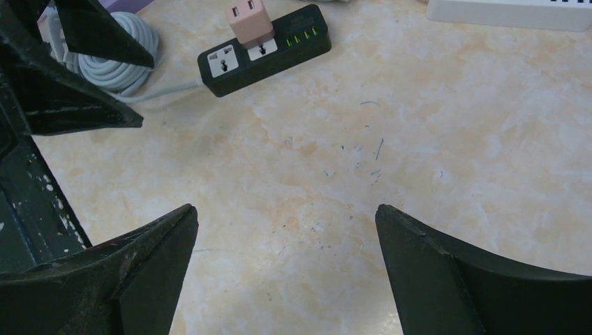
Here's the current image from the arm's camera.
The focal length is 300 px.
[request] Is it a move to the right to line the TCP up with the plug near (247, 15)? Yes or no?
[reply] no
[request] The gripper must shift which way to line up with the black power strip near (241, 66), left or right? Tell me briefly.
[reply] Should be left.
[request] Tell me the along-axis distance from the gripper's tips to the plug near (247, 15). Tell me briefly.
[reply] I'd say 238 mm.
[request] Project the fingertip-to-black power strip vector onto the approach axis: how long is it? Tell me briefly.
[reply] The black power strip is 236 mm ahead.
